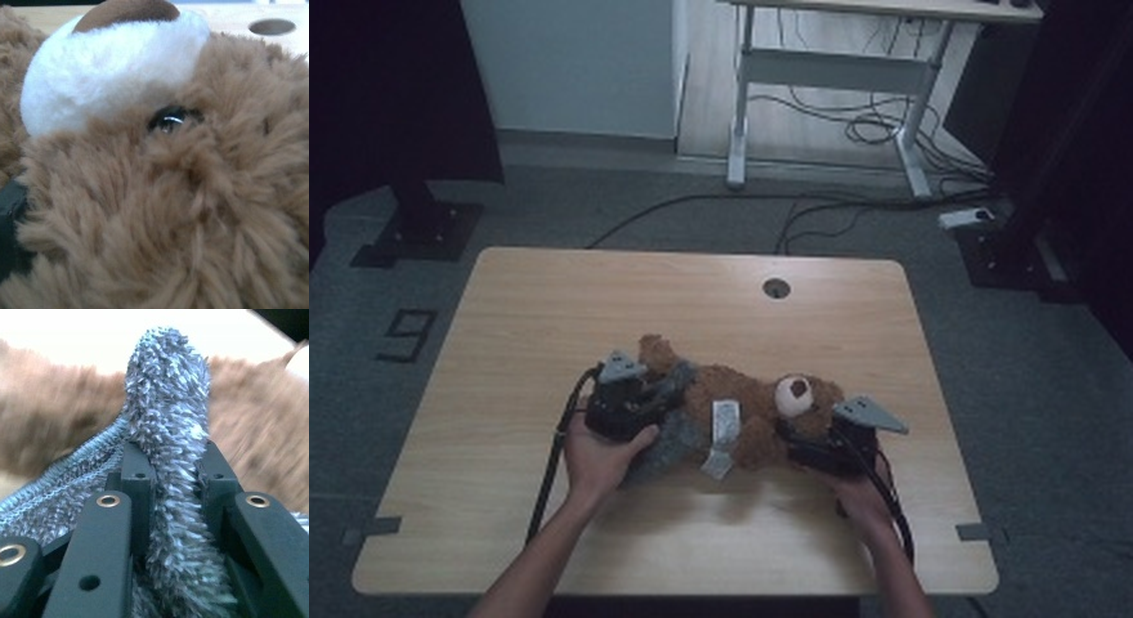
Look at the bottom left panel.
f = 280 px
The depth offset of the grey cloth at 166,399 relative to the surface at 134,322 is -27.6 centimetres.
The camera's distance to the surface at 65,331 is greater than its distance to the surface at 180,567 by 24.4 centimetres.
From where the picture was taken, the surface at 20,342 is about 28.9 centimetres away.
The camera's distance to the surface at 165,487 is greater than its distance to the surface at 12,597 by 4.1 centimetres.
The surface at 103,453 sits 13.3 centimetres from the camera.
